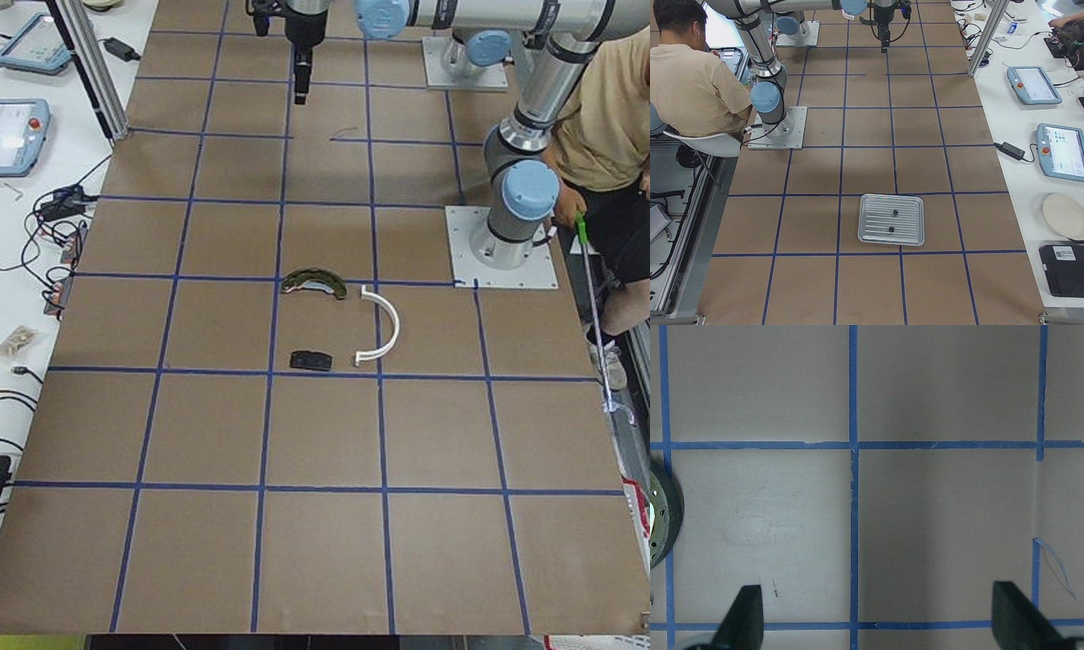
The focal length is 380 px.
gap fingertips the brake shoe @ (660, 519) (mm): 395
